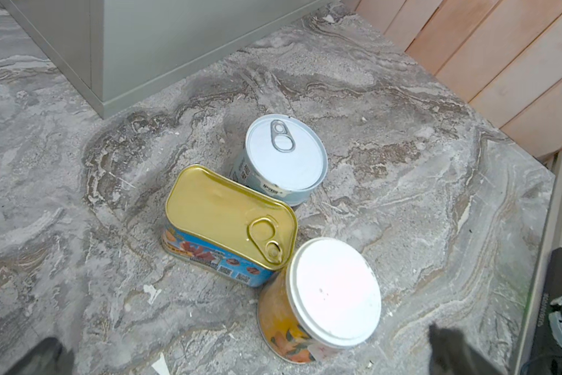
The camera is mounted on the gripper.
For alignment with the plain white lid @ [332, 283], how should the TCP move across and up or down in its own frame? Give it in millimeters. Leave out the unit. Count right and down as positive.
(59, 101)

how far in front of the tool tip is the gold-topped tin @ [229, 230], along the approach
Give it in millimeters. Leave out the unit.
156

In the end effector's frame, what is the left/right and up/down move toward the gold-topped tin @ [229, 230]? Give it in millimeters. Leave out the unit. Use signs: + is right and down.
(-9, 90)

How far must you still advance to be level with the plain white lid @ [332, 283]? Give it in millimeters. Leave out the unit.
118

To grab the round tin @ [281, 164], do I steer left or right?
right

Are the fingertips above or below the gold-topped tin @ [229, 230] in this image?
below

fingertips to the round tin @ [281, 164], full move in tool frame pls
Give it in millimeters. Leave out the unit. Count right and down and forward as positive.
(32, 67, 207)

